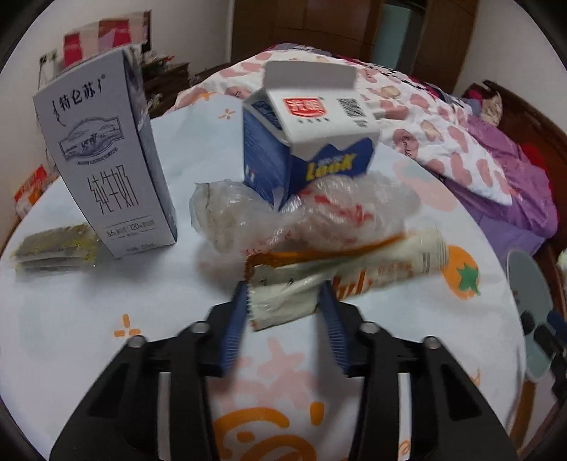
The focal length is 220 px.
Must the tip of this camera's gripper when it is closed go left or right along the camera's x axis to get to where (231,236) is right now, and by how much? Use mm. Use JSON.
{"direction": "left", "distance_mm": 26}

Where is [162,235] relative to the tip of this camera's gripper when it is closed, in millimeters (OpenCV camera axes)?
(-82, -33, 1)

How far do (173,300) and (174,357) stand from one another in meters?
0.066

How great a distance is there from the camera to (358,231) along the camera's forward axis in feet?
0.347

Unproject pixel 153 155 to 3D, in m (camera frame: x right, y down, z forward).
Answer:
(-0.076, -0.045, 0.105)

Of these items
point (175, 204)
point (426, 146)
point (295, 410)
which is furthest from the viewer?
point (426, 146)

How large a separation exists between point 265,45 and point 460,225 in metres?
3.746

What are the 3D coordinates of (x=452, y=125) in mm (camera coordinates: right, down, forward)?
(689, -443, 613)

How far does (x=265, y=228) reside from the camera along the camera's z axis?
0.104 metres

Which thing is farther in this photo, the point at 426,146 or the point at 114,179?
the point at 426,146

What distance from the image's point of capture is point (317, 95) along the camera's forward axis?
4.42 inches

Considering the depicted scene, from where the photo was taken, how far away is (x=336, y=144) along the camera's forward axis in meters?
0.116

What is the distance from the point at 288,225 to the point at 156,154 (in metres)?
0.091

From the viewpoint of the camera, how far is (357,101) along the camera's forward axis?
0.403 feet

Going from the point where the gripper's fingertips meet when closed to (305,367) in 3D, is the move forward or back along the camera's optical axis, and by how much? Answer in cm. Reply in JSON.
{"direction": "back", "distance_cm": 2.7}

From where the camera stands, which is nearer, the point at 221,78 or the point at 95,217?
the point at 95,217

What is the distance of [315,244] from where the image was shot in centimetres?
11.2

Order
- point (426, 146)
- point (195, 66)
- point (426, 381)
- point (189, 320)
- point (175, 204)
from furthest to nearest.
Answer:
point (195, 66) → point (426, 146) → point (175, 204) → point (189, 320) → point (426, 381)

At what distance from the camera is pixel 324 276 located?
0.394 feet

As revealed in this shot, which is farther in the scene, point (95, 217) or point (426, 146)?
point (426, 146)

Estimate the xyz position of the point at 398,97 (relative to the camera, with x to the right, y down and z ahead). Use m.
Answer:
(0.534, -0.631, 0.767)

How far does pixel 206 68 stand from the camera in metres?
2.499

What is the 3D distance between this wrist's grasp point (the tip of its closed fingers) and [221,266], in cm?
4.2

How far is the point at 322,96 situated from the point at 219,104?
203mm

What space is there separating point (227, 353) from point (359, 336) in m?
0.050

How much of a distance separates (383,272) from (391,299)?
0.81 inches

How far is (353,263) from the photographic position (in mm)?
123
